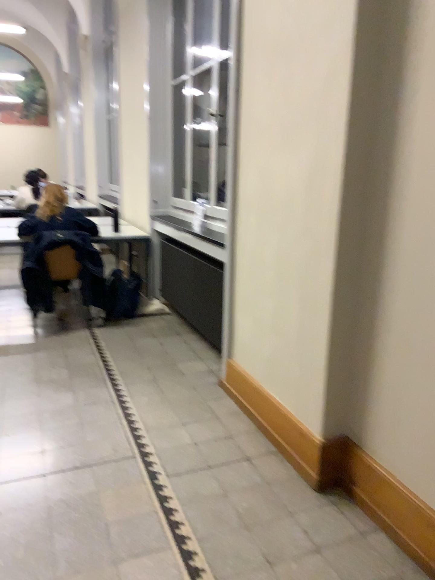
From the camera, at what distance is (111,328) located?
4066 millimetres

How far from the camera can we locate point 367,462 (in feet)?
6.33

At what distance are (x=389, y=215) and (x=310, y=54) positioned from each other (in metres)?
0.73

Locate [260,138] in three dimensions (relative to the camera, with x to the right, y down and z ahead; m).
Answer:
(0.22, -0.71, 2.36)

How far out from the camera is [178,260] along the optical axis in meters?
3.76

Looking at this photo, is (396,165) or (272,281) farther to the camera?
(272,281)

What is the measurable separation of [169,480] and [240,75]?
79.5 inches

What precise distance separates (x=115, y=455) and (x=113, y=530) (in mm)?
480

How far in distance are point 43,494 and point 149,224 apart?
2875 mm

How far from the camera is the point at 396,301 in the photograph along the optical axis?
1728 mm

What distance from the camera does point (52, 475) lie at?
2.10 meters

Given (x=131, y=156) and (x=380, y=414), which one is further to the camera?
(x=131, y=156)

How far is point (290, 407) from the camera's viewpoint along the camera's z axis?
7.41 ft

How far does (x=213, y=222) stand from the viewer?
329 centimetres

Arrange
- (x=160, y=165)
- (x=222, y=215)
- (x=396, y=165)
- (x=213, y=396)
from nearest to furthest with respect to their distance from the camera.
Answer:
(x=396, y=165), (x=213, y=396), (x=222, y=215), (x=160, y=165)

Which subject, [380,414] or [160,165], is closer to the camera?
[380,414]

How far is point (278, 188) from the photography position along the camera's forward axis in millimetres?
2219

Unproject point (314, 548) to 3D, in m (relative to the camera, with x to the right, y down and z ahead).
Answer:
(0.36, 0.96, 1.74)

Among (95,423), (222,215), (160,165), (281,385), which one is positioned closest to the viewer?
(281,385)

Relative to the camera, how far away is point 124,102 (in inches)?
189

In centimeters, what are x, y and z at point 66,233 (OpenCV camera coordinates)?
(-123, -41, 392)

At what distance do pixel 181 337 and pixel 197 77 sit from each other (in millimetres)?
2278

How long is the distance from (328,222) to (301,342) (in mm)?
551
